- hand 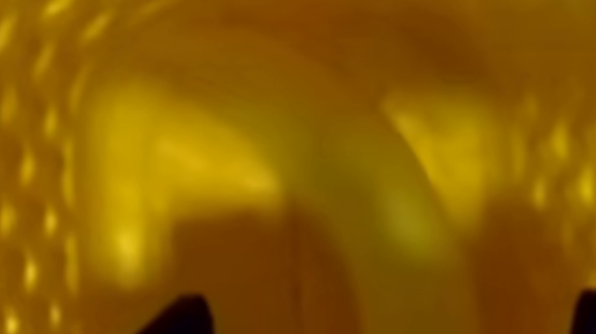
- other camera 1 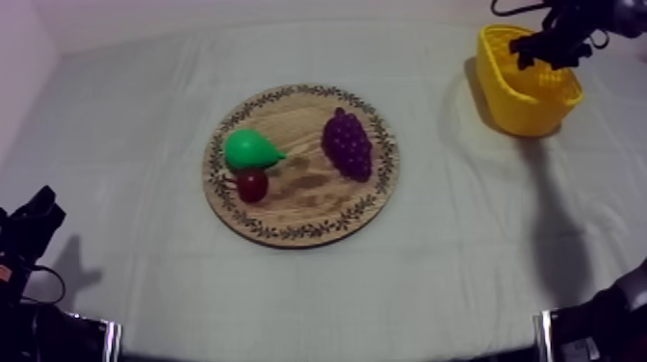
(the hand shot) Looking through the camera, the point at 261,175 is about 228 mm away.
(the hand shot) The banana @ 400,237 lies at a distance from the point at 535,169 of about 47 mm.
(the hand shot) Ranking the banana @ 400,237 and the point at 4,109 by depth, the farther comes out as the banana @ 400,237.
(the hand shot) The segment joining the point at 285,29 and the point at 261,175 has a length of 46 mm.
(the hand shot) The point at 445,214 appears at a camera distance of 227 mm.
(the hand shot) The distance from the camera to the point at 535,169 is 210 mm.
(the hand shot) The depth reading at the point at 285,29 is 227 mm.
